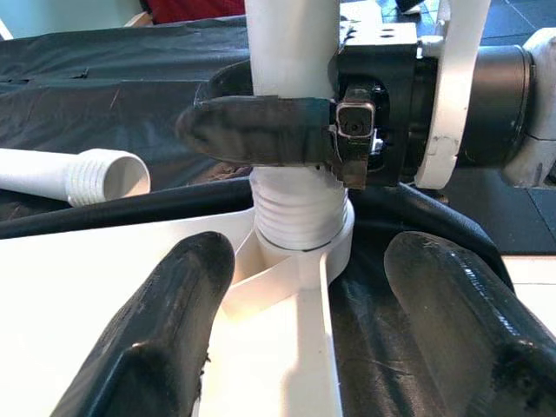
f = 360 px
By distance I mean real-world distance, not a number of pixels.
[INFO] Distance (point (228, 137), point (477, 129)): 9.1 centimeters
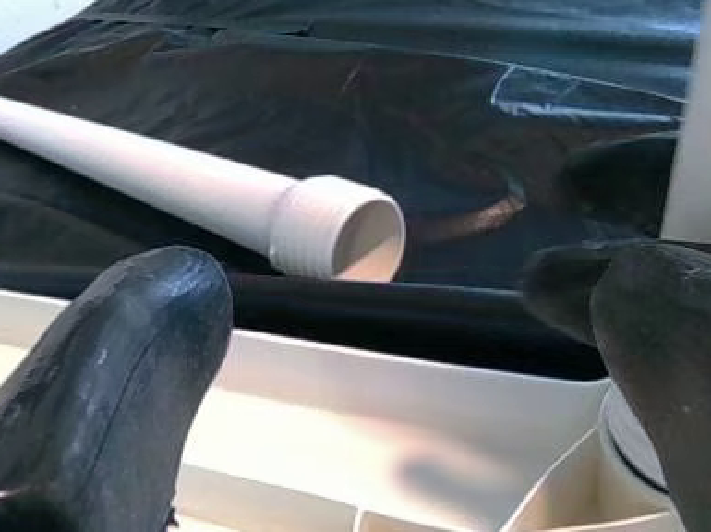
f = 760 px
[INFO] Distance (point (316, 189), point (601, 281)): 23.3 centimeters
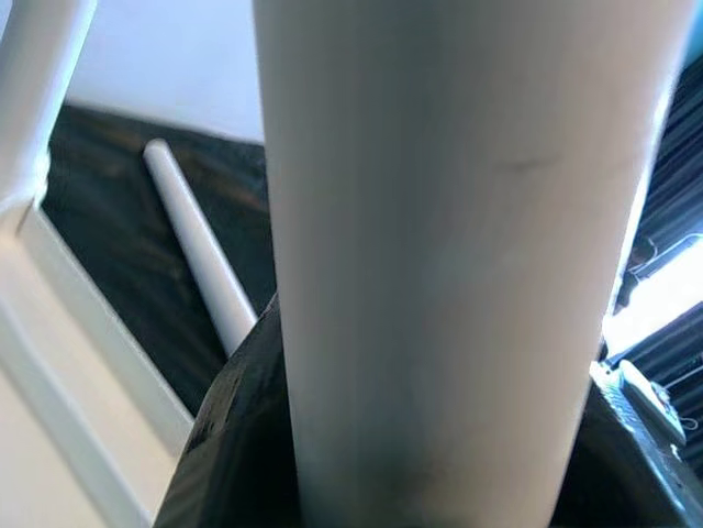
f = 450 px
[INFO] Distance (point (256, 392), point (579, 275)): 4.4 centimeters
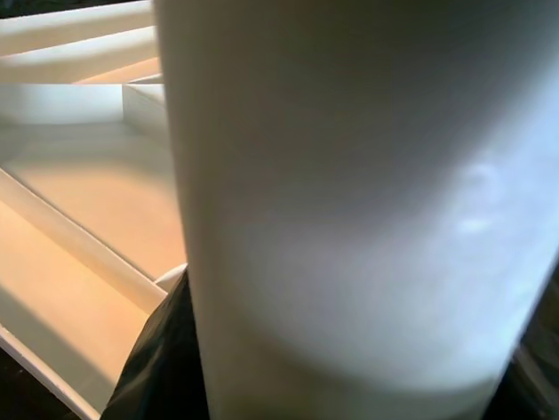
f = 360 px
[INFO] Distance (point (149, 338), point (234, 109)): 4.2 centimeters
